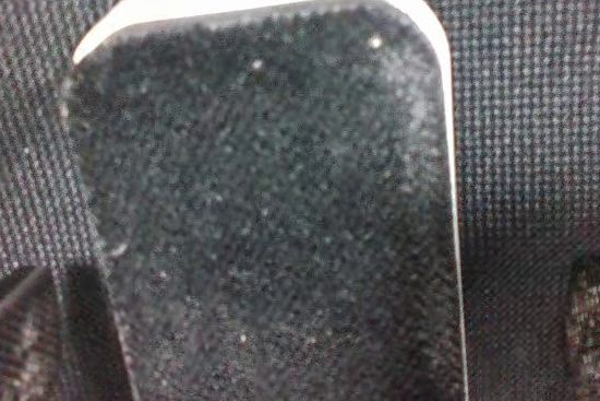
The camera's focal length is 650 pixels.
What move in the plane normal to the approach direction makes the tool tip face the eraser located at <268, 193> head-on?
Answer:
Translate 7 millimeters to the left and 31 millimeters up.
depth from camera for the eraser located at <268, 193>
Answer:
The camera is 96 millimeters from the eraser located at <268, 193>.
